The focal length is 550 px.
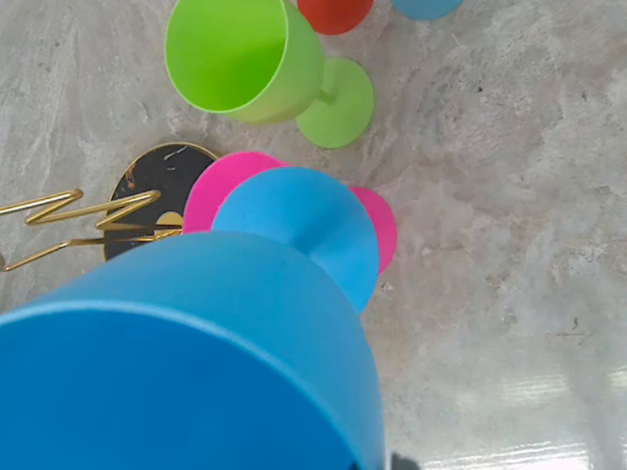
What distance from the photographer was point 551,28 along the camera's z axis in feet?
1.30

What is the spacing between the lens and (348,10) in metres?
0.47

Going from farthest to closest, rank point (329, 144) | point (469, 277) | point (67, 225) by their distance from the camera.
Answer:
point (67, 225)
point (329, 144)
point (469, 277)

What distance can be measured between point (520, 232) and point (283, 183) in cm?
24.2

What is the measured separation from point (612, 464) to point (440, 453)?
0.12m

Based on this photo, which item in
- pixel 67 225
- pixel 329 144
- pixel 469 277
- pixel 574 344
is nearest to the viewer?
pixel 574 344

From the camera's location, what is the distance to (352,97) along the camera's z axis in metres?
0.47

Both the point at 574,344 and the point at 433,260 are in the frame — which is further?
the point at 433,260

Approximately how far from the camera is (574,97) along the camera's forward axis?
0.39 metres

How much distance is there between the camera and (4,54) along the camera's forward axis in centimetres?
65.2

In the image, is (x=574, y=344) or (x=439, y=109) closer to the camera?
(x=574, y=344)

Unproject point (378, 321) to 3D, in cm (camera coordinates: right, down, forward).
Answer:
(5.6, 6.4, 45.8)

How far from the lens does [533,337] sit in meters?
0.40

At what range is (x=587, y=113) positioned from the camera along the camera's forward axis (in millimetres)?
385

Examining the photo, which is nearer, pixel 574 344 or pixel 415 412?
pixel 574 344

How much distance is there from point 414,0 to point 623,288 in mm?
270

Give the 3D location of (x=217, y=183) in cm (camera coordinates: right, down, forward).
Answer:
(-5.4, -3.1, 33.9)

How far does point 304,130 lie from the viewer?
0.49m

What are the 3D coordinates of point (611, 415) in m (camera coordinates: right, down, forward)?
(0.215, 0.120, 0.381)

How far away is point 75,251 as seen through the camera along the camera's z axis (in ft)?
1.97

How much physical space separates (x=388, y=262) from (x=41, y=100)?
420mm

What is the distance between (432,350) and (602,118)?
21.3 cm

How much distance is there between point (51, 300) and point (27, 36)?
0.65 meters
